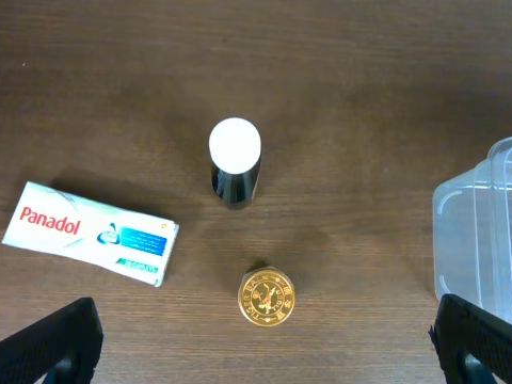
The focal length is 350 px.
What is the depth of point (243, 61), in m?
0.333
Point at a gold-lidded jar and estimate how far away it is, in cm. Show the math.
Pixel: (267, 297)
Endpoints: (266, 267), (266, 325)
Size in the image = 325 - 267 = 58 px
Actual size: about 4.0 cm
Depth = focal length * actual size / size in the image = 350 * 4.0 / 58 = 24.1 cm
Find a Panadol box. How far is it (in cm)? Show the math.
Pixel: (90, 232)
Endpoints: (14, 211), (170, 255)
Size in the image = sqrt((170 - 14)^2 + (255 - 211)^2) = 162 px
Actual size: about 12.2 cm
Depth = focal length * actual size / size in the image = 350 * 12.2 / 162 = 26.4 cm
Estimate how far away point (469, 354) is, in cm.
8.0
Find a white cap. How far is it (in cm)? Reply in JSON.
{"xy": [235, 160], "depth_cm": 20.3}
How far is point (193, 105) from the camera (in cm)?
32.1
